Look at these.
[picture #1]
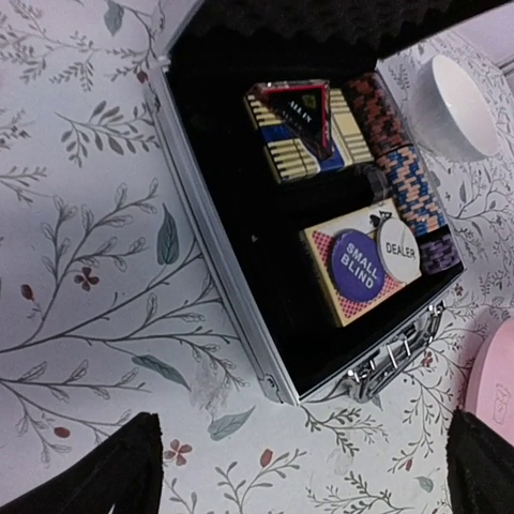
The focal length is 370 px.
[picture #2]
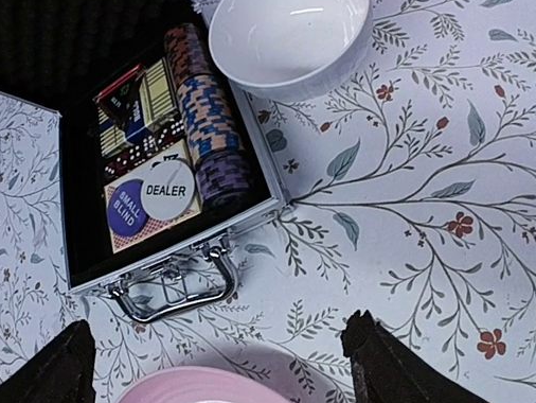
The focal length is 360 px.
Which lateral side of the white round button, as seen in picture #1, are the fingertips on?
left
